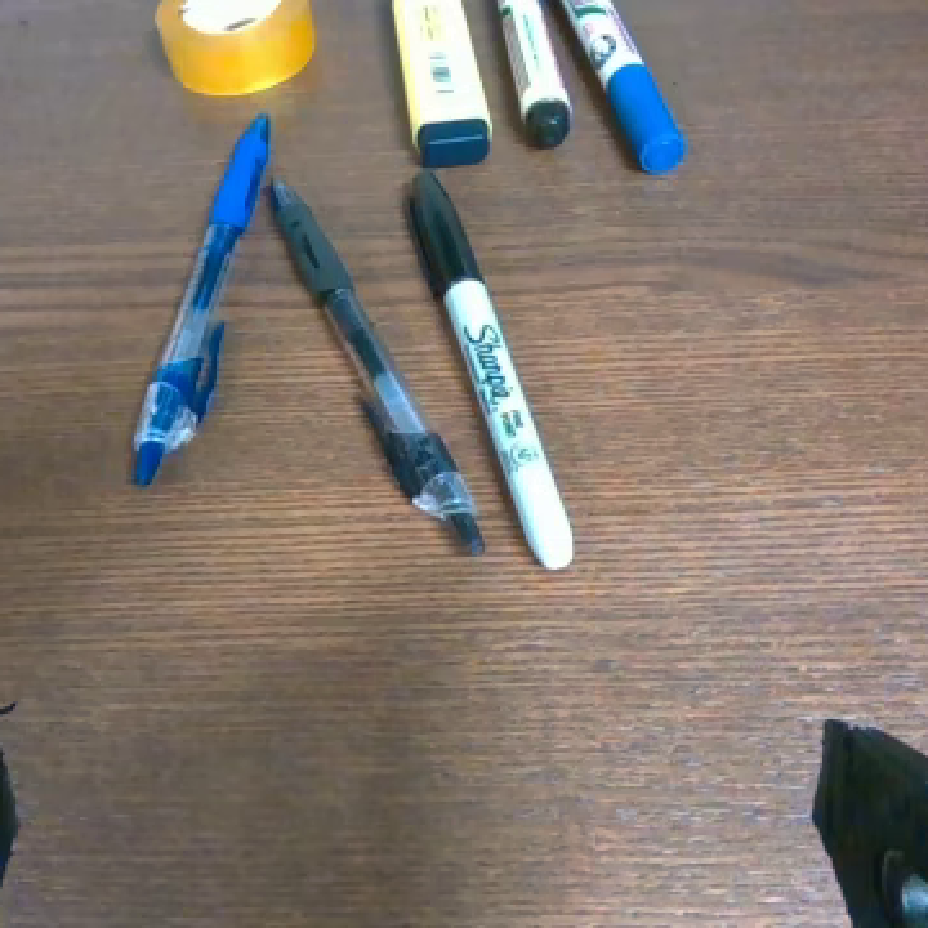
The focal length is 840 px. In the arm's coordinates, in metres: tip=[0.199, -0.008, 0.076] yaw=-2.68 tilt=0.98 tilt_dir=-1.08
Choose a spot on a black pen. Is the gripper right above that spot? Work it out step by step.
Black pen: pixel (416, 452)
Spot straight below the gripper: (439, 860)
Error right in the image ~ -0.005 m
Error up in the image ~ 0.093 m
Image right, in the arm's axes = (cos(yaw), sin(yaw)) = (cos(-2.68), sin(-2.68)) = (-0.895, -0.445)
Image up, in the arm's axes = (-sin(yaw), cos(yaw)) = (0.445, -0.895)
Move = error right * image right + error up * image up = -0.005 * (-0.895, -0.445) + 0.093 * (0.445, -0.895) = (0.046, -0.081) m
Goal = tip + move = (0.199, -0.008) + (0.046, -0.081) = (0.245, -0.089) m
Length of the move = sqrt(0.046**2 + (-0.081)**2) = 0.093 m
Lined up (within 0.02 m)? 0.093 >= 0.02, so no
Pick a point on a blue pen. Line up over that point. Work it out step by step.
Blue pen: pixel (186, 372)
Spot straight below the gripper: (439, 860)
Error right in the image ~ -0.068 m
Error up in the image ~ 0.119 m
Image right, in the arm's axes = (cos(yaw), sin(yaw)) = (cos(-2.68), sin(-2.68)) = (-0.895, -0.445)
Image up, in the arm's axes = (-sin(yaw), cos(yaw)) = (0.445, -0.895)
Move = error right * image right + error up * image up = -0.068 * (-0.895, -0.445) + 0.119 * (0.445, -0.895) = (0.114, -0.076) m
Goal = tip + move = (0.199, -0.008) + (0.114, -0.076) = (0.313, -0.084) m
Length of the move = sqrt(0.114**2 + (-0.076)**2) = 0.137 m
Lined up before moving (within 0.02 m)? 0.137 >= 0.02, so no
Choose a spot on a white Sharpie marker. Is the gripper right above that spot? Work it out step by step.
White Sharpie marker: pixel (439, 233)
Spot straight below the gripper: (439, 860)
Error right in the image ~ 0.000 m
Error up in the image ~ 0.166 m
Image right, in the arm's axes = (cos(yaw), sin(yaw)) = (cos(-2.68), sin(-2.68)) = (-0.895, -0.445)
Image up, in the arm's axes = (-sin(yaw), cos(yaw)) = (0.445, -0.895)
Move = error right * image right + error up * image up = 0.000 * (-0.895, -0.445) + 0.166 * (0.445, -0.895) = (0.074, -0.149) m
Goal = tip + move = (0.199, -0.008) + (0.074, -0.149) = (0.273, -0.157) m
Length of the move = sqrt(0.074**2 + (-0.149)**2) = 0.166 m
Lined up (within 0.02 m)? 0.166 >= 0.02, so no
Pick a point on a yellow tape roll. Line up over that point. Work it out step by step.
Yellow tape roll: pixel (238, 42)
Spot straight below the gripper: (439, 860)
Error right in the image ~ -0.070 m
Error up in the image ~ 0.255 m
Image right, in the arm's axes = (cos(yaw), sin(yaw)) = (cos(-2.68), sin(-2.68)) = (-0.895, -0.445)
Image up, in the arm's axes = (-sin(yaw), cos(yaw)) = (0.445, -0.895)
Move = error right * image right + error up * image up = -0.070 * (-0.895, -0.445) + 0.255 * (0.445, -0.895) = (0.176, -0.197) m
Goal = tip + move = (0.199, -0.008) + (0.176, -0.197) = (0.375, -0.205) m
Length of the move = sqrt(0.176**2 + (-0.197)**2) = 0.264 m
Lined up before moving (within 0.02 m)? 0.264 >= 0.02, so no
